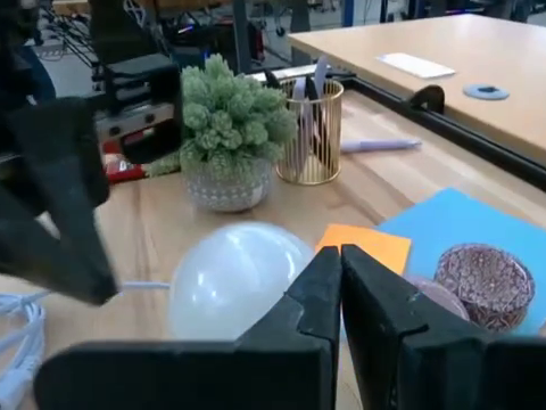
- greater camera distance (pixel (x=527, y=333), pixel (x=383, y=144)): pixel (x=383, y=144)
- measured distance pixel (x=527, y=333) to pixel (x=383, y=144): 29.6 centimeters
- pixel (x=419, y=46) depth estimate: 90.1 centimeters
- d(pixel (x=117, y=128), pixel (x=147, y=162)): 3.3 centimeters
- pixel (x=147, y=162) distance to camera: 22.5 centimeters
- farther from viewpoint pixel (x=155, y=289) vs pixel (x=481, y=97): pixel (x=481, y=97)
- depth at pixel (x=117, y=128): 19.6 centimeters
